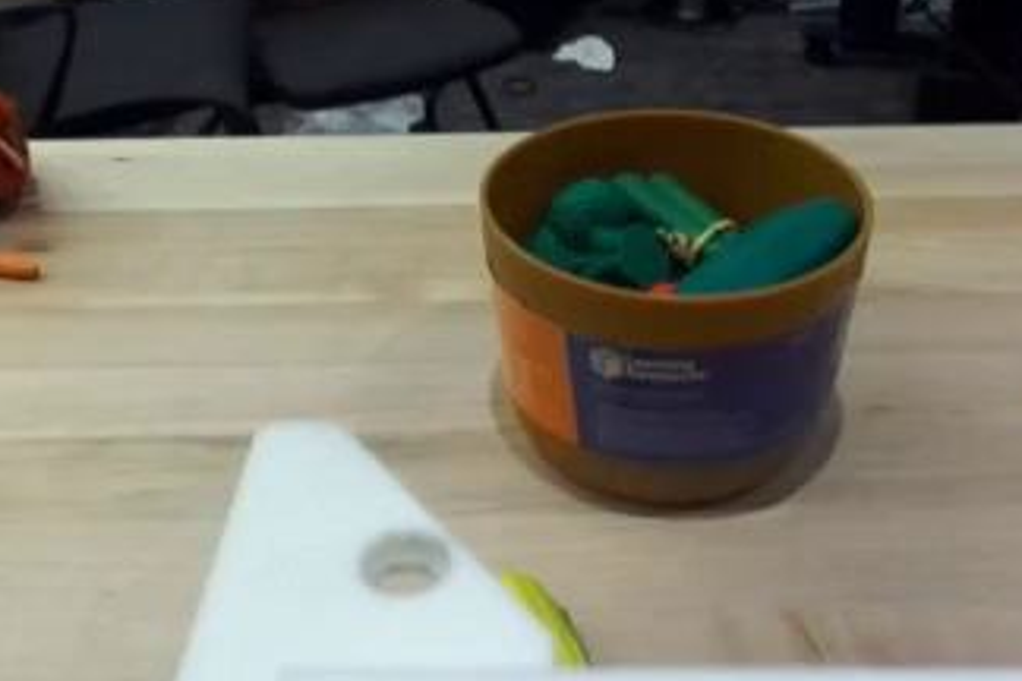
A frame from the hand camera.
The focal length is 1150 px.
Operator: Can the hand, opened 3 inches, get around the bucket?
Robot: no
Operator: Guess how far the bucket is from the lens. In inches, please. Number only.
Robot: 14.5
